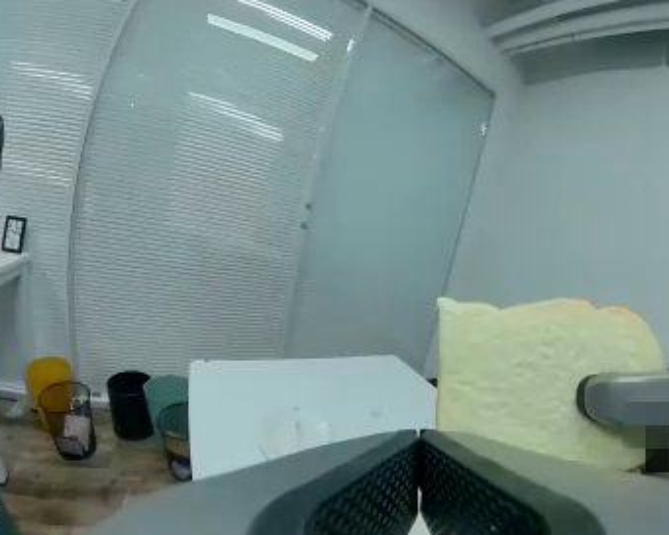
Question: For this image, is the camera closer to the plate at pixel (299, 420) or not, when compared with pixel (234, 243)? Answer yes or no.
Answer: yes

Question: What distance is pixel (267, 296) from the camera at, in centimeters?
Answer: roughly 153.0 centimeters

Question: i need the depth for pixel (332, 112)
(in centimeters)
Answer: roughly 142.0 centimeters

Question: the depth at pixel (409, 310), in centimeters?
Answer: roughly 186.2 centimeters

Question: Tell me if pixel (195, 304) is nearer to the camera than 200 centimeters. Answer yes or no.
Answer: yes

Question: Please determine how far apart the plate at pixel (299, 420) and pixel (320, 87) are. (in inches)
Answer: roughly 56.6 inches

